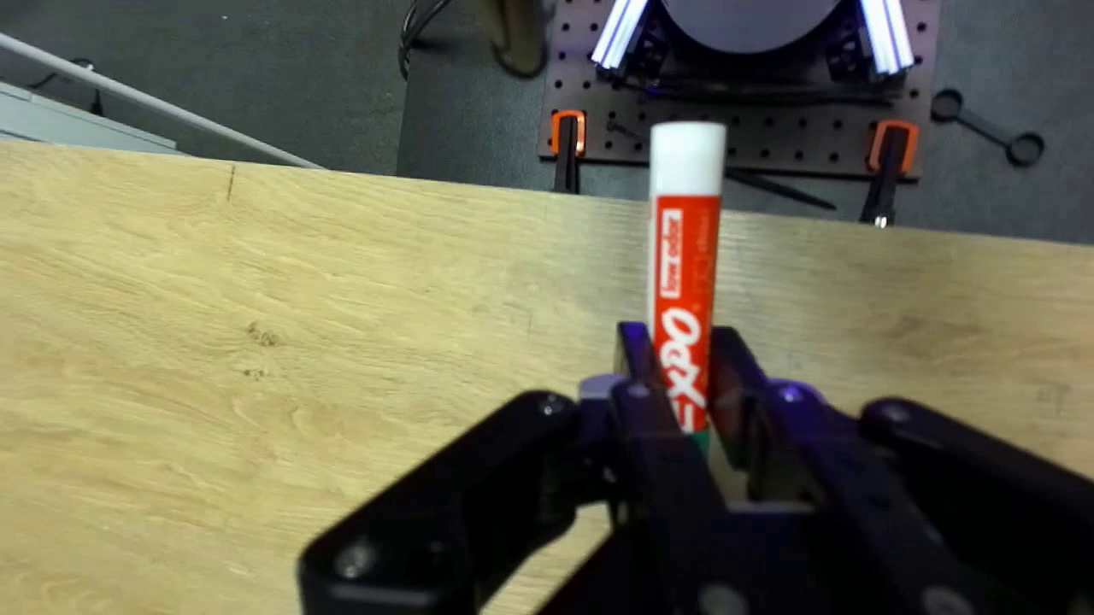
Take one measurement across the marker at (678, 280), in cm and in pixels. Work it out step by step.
Actual size ~ 1.6 cm
Edges: (653, 279), (715, 283)
Size in pixels = sqrt((715 - 653)**2 + (283 - 279)**2) = 62 px
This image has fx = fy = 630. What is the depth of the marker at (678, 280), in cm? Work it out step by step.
Depth = focal length * actual size / size in pixels = 630 * 1.6 / 62 = 16.3 cm
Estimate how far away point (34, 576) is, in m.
0.466
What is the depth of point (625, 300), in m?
0.362
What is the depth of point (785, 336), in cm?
34.1
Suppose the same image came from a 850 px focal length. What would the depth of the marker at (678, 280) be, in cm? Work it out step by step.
Depth = focal length * actual size / size in pixels = 850 * 1.6 / 62 = 21.9 cm
